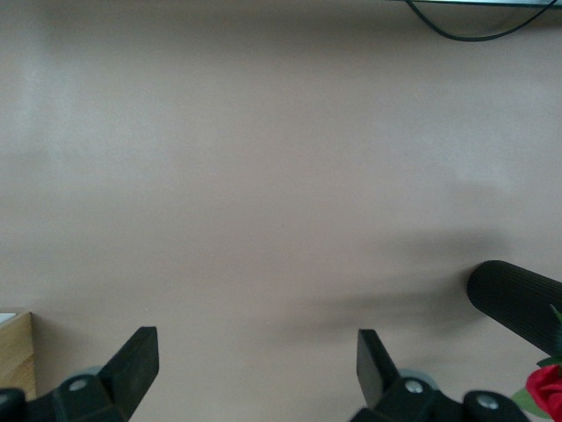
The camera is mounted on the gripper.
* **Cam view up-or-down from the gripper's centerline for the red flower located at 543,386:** Down
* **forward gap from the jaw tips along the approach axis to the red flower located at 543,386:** 131 mm
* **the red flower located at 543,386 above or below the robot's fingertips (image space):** Below
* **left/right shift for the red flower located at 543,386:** Right: 251 mm
